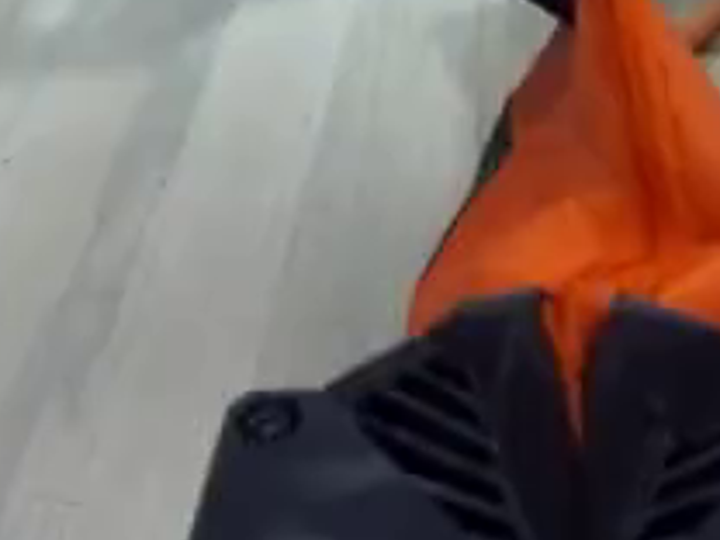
Depth to the spot at x=707, y=365, please. Answer in a sentence. The depth of the spot at x=707, y=365 is 15.4 cm.
Need the farther of the spot at x=19, y=22 and the spot at x=39, y=437 from the camera. Answer in a sentence. Measured from the camera, the farther of the spot at x=19, y=22 and the spot at x=39, y=437 is the spot at x=19, y=22.
Please estimate how far the spot at x=19, y=22 lies from the spot at x=88, y=399. Answer in a sentence. From the spot at x=19, y=22 to the spot at x=88, y=399 it is 19.6 cm.
Estimate the distance between the camera and the spot at x=410, y=413. Answer in a sentence. Looking through the camera, the spot at x=410, y=413 is about 15.0 cm away.
Quick one: depth of the spot at x=379, y=337? Answer in a sentence. From the lens, the spot at x=379, y=337 is about 35.1 cm away.
distance camera the spot at x=313, y=109
Answer in a sentence. Seen from the camera, the spot at x=313, y=109 lies at a depth of 42.7 cm.
How far off is the spot at x=88, y=399 from whoever took this picture? Answer in a sentence. Measured from the camera, the spot at x=88, y=399 is 36.0 cm away.
I'd like to know the distance between the spot at x=379, y=337 and the spot at x=39, y=437. Answer in a sentence. The estimated distance from the spot at x=39, y=437 to the spot at x=379, y=337 is 9.2 cm.
